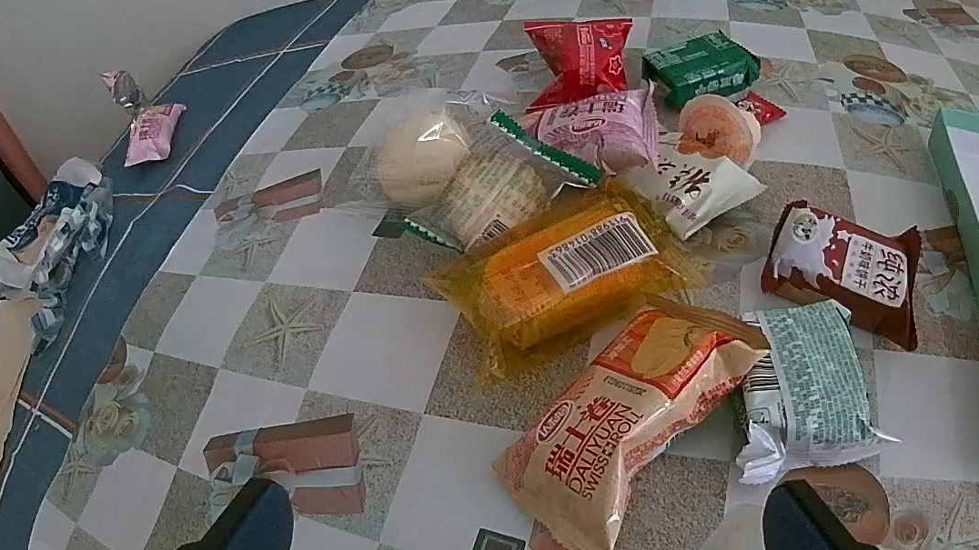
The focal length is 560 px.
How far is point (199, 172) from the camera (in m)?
0.41
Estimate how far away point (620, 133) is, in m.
0.26
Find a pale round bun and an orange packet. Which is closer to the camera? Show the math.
Pale round bun: at (423, 152), depth ≈ 29.0 cm
Orange packet: at (675, 361), depth ≈ 19.2 cm
Comparison: 19.2 < 29.0
Closer to the camera: orange packet
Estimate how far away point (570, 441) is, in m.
0.19
